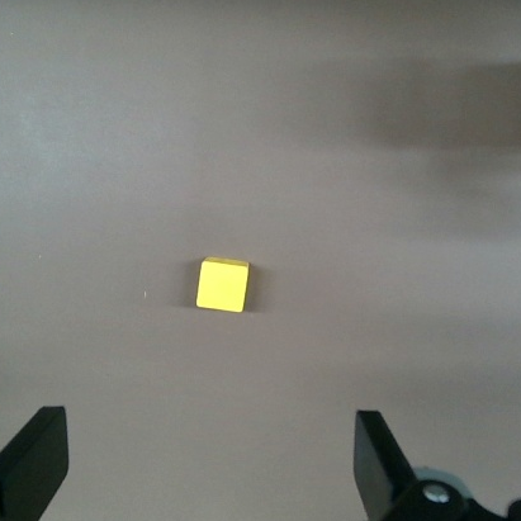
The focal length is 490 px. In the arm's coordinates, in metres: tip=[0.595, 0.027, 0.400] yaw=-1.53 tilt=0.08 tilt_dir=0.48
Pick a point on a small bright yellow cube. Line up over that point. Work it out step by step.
Small bright yellow cube: pixel (223, 276)
Going straight down, the gripper lands at: (246, 285)
Gap right in the image ≈ -0.024 m
Gap up in the image ≈ 0.009 m
Image right, in the arm's axes = (cos(yaw), sin(yaw)) = (cos(-1.53), sin(-1.53)) = (0.041, -0.999)
Image up, in the arm's axes = (-sin(yaw), cos(yaw)) = (0.999, 0.041)
Move = gap right × image right + gap up × image up = -0.024 × (0.041, -0.999) + 0.009 × (0.999, 0.041) = (0.008, 0.024) m
New position = tip + move = (0.595, 0.027) + (0.008, 0.024) = (0.603, 0.051) m
Length of the move = √(0.008² + 0.024²) = 0.025 m
Already lined up (within 0.02 m)? 0.025 ≥ 0.02, so no
